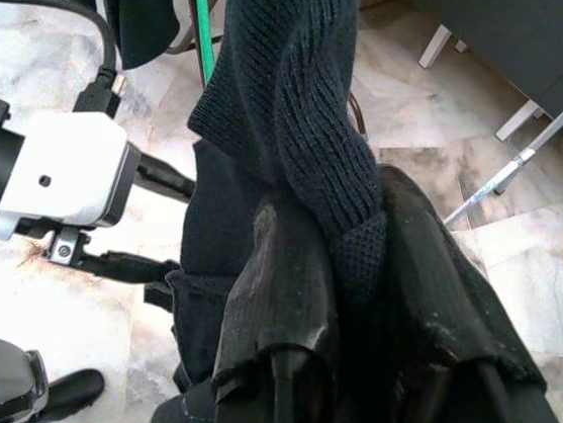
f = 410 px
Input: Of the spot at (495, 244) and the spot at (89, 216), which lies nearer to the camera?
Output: The spot at (89, 216).
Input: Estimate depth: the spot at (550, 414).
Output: ~3.0 inches.
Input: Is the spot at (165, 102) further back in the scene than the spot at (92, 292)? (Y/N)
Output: Y.
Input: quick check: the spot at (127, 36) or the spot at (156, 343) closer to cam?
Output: The spot at (127, 36).
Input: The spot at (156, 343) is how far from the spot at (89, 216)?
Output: ~29.8 inches.
